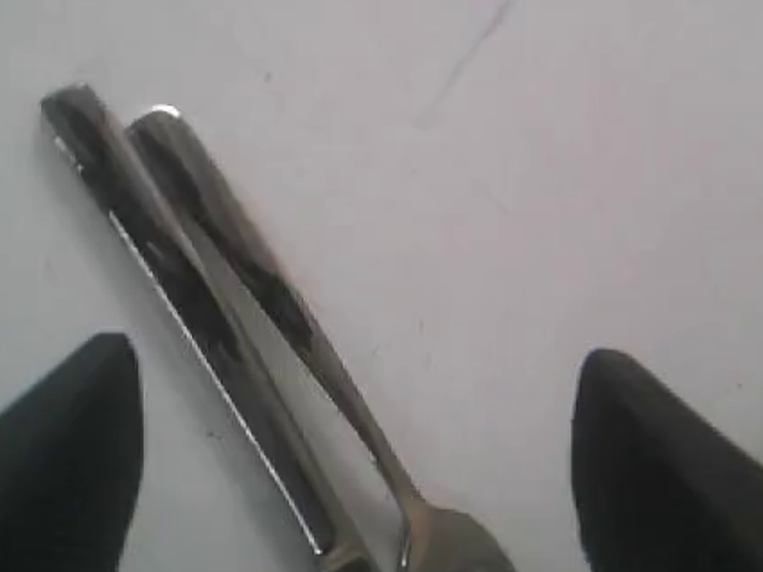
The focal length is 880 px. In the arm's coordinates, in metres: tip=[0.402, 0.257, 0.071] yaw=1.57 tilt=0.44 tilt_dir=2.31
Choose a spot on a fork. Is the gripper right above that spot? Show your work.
Fork: at (345, 397)
Spot straight below the gripper: (274, 357)
Gap right in the image ≈ 0.017 m
Gap up in the image ≈ -0.010 m
Image right, in the arm's axes = (cos(yaw), sin(yaw)) = (cos(1.57), sin(1.57)) = (0.001, 1.000)
Image up, in the arm's axes = (-sin(yaw), cos(yaw)) = (-1.000, 0.001)
Move = gap right × image right + gap up × image up = 0.017 × (0.001, 1.000) + (-0.010) × (-1.000, 0.001) = (0.010, 0.017) m
New position = tip + move = (0.402, 0.257) + (0.010, 0.017) = (0.412, 0.274) m
Length of the move = √(0.010² + 0.017²) = 0.01972 m
Lined up (within 0.02 m)? 0.01972 < 0.02, so yes
